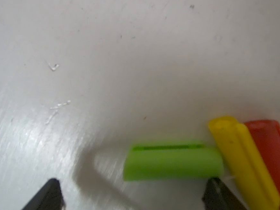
As the crow flies, the yellow cap near x=246, y=170 to the green cap near x=172, y=161 is 2.9 cm.
The segment joining pixel x=185, y=114 and pixel x=275, y=76 has a length of 4.1 cm.
Relative to the camera, the green cap near x=172, y=161 sits at a depth of 9.6 cm.
The camera depth at pixel x=76, y=128 is 10.5 cm.
The camera is separated from the yellow cap near x=246, y=170 by 9.4 cm.
From where the picture was taken, pixel x=185, y=114 is about 10.0 cm away.
